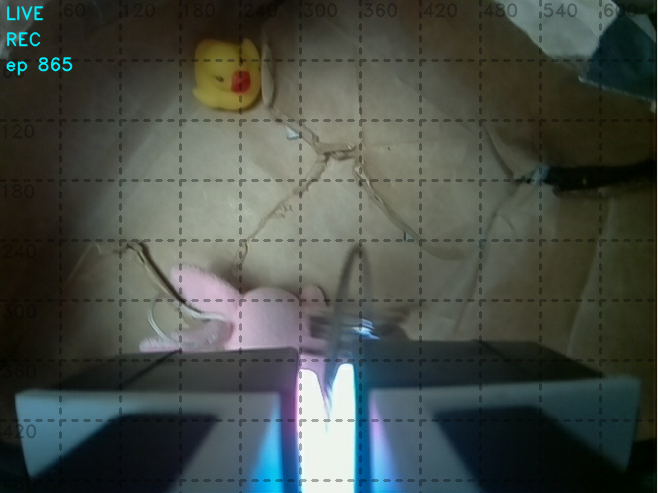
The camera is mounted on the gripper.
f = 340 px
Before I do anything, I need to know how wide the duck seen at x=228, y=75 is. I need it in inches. 1.2
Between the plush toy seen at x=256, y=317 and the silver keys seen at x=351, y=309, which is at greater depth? silver keys
